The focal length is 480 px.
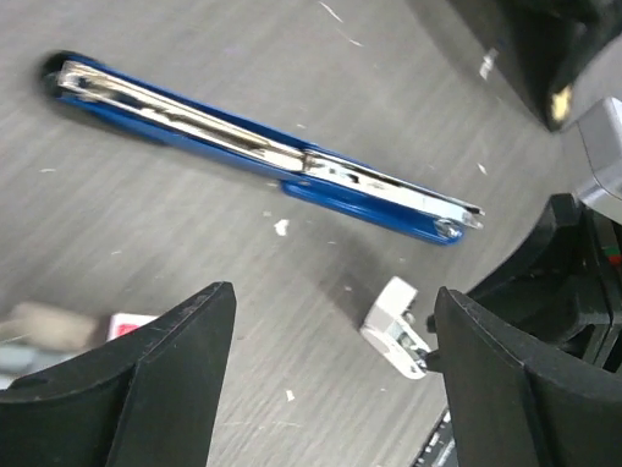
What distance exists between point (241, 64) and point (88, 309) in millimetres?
168

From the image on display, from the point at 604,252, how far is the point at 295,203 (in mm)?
179

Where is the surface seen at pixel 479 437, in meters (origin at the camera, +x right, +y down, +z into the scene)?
(0.035, 0.043, 0.098)

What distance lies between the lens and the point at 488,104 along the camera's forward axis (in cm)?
39.3

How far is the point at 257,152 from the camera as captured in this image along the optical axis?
279 millimetres

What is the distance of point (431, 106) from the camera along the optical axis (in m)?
0.366

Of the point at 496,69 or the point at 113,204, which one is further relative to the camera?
the point at 496,69

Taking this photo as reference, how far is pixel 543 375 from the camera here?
0.247 feet

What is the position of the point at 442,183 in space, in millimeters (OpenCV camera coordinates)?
(103, -38, 367)

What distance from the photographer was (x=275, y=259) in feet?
0.997

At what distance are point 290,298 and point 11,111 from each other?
0.180 metres

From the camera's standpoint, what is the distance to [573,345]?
21.2cm

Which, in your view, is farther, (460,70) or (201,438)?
(460,70)

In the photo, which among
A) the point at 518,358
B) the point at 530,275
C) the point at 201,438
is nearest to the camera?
the point at 518,358

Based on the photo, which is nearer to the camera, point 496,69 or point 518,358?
point 518,358

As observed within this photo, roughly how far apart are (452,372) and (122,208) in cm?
20.7

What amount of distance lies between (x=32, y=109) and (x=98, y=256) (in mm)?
80

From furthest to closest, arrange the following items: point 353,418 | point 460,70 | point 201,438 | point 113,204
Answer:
1. point 460,70
2. point 353,418
3. point 113,204
4. point 201,438

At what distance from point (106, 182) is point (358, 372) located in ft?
0.648

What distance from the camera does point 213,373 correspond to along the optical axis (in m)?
0.124

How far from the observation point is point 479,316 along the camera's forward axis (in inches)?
4.38

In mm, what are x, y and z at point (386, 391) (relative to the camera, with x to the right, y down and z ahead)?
(54, 112, 336)

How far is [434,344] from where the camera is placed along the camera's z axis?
0.356 meters
